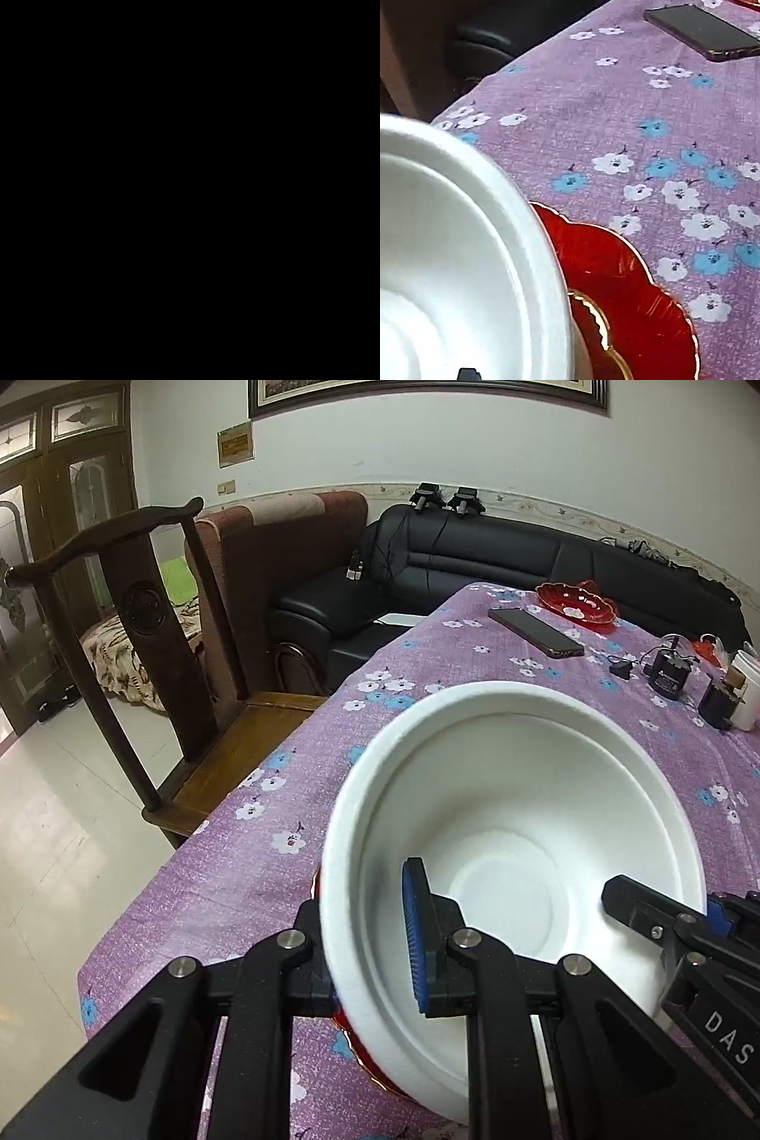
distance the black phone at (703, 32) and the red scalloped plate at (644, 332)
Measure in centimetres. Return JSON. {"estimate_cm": 39.7}
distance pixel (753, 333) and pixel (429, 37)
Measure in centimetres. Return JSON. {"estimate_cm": 135.2}
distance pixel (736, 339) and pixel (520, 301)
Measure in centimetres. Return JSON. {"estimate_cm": 13.3}
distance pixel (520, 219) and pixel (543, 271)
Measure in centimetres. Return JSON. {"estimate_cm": 1.5}
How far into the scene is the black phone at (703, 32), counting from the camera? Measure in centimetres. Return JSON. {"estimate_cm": 45.3}
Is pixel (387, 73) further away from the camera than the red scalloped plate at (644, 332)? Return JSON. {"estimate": true}
